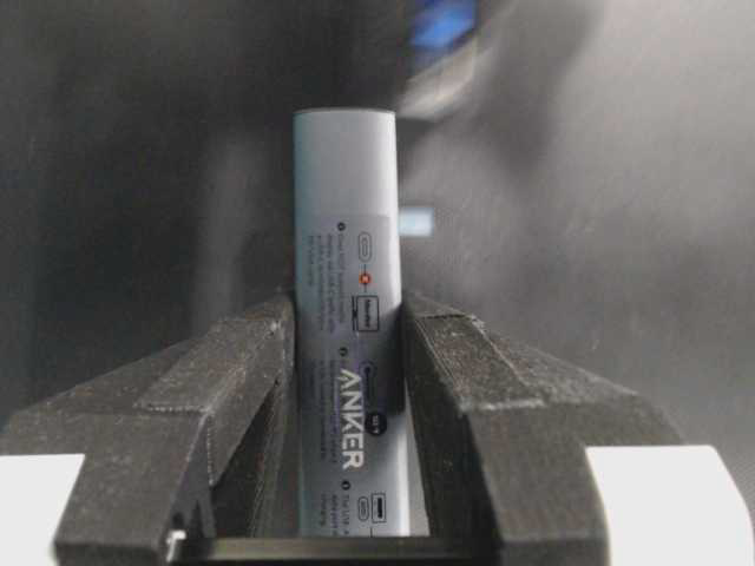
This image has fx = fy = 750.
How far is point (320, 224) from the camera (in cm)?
14.6
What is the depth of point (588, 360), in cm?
20.5
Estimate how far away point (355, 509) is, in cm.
14.0
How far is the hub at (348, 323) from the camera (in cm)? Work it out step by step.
Physical size ≈ 1.9 cm
Edge pixels: (296, 325), (396, 322)
Size in pixels = √((396 − 296)² + (325 − 322)²) = 100 px
Depth = focal length × physical size ÷ size in pixels = 750 × 1.9 ÷ 100 = 14.2 cm
